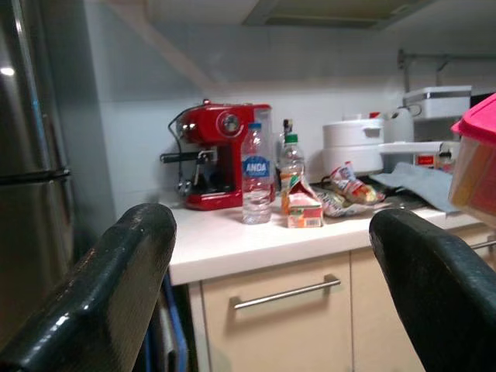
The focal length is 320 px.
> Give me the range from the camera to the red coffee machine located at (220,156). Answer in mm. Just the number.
914
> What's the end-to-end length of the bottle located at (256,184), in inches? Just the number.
8.2
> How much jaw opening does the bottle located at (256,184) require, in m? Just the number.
0.056
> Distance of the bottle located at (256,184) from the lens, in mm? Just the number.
652
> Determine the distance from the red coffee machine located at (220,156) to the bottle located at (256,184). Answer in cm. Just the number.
29.2
